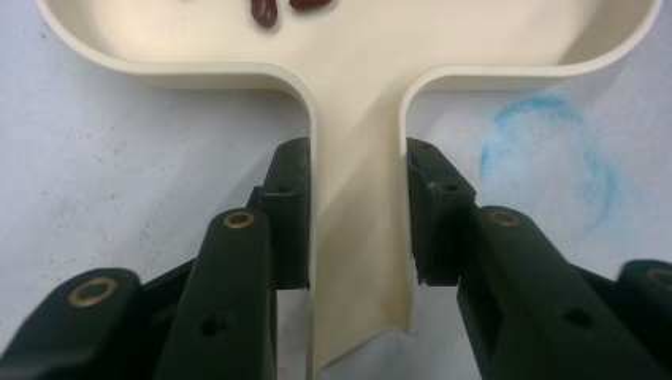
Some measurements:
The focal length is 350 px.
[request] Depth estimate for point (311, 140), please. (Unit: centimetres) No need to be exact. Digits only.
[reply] 9
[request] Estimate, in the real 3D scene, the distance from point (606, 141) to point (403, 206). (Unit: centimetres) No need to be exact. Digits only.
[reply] 8
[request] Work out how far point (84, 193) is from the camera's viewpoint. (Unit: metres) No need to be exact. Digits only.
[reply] 0.11
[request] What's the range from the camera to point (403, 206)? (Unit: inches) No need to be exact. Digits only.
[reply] 4
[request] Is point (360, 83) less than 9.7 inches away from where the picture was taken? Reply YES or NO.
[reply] YES
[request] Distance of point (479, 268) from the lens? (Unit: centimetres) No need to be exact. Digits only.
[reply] 6
